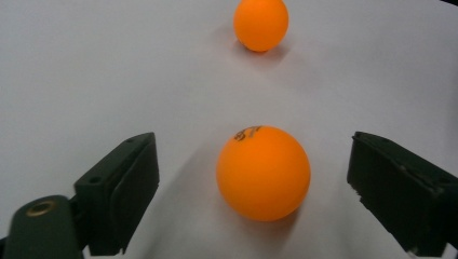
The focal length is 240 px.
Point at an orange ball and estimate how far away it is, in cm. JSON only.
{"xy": [263, 168], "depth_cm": 8.5}
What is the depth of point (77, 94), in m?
0.14
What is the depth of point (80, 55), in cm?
16.5
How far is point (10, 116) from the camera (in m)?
0.13
